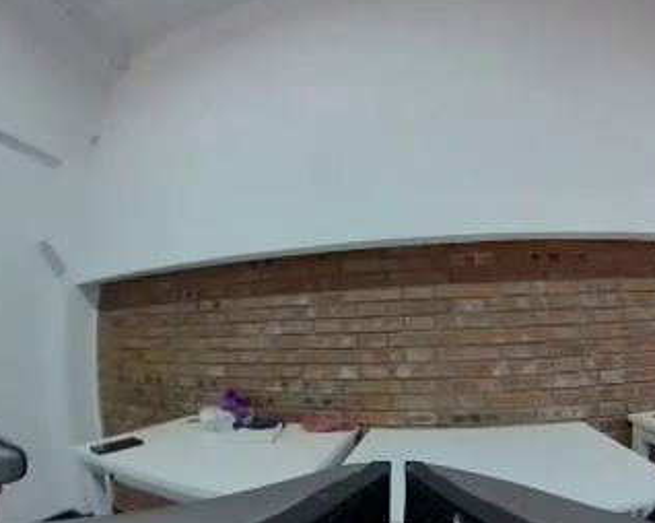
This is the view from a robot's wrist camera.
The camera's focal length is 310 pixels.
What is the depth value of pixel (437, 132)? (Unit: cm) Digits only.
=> 107.3
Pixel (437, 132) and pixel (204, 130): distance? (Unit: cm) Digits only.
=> 107.6
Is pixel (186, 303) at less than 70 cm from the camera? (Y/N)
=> N
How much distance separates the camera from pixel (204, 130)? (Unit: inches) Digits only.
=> 58.7
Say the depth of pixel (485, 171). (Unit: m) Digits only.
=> 0.977
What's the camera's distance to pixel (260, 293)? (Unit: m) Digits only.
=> 1.328
